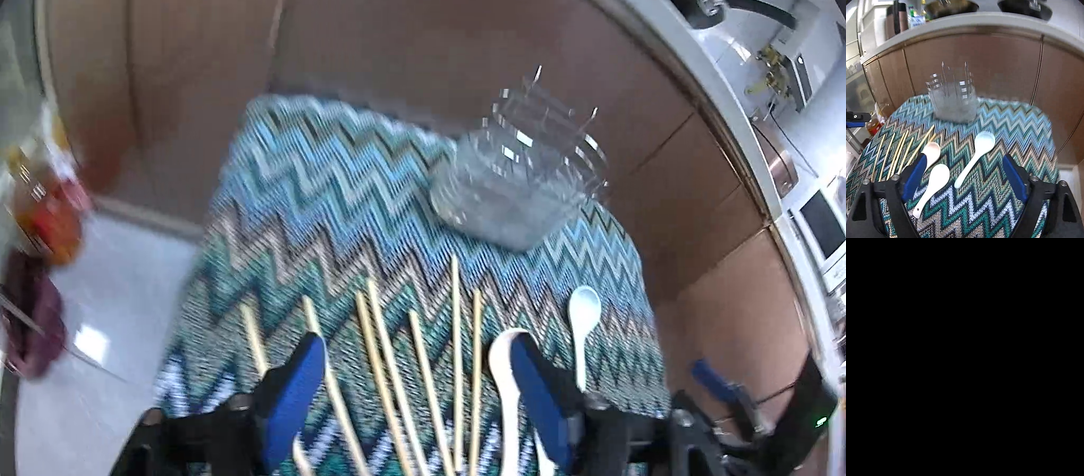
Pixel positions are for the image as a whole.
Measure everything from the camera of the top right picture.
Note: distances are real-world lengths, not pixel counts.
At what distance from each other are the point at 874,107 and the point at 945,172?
46.45 inches

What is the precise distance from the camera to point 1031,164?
0.231 metres

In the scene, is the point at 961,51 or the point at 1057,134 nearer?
the point at 961,51

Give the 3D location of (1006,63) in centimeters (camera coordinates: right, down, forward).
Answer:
(14.5, -19.7, 34.3)

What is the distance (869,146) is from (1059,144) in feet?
3.037

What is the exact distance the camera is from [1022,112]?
37.0 cm

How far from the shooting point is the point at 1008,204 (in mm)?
172

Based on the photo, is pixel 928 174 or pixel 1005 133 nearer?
pixel 928 174

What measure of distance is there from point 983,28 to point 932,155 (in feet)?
1.383

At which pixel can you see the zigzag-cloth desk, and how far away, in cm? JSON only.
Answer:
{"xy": [1008, 128], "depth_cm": 32.8}

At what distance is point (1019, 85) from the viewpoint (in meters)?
0.382

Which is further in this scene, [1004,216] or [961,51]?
[961,51]

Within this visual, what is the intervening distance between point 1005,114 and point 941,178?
29.0cm

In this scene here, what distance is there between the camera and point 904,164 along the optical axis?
26.0 cm

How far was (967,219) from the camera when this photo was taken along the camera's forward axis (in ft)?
0.512

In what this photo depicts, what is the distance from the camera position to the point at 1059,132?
0.431 meters

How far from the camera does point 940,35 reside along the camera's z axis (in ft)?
1.094

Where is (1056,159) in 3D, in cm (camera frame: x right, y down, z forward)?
(25.6, 10.9, 22.1)
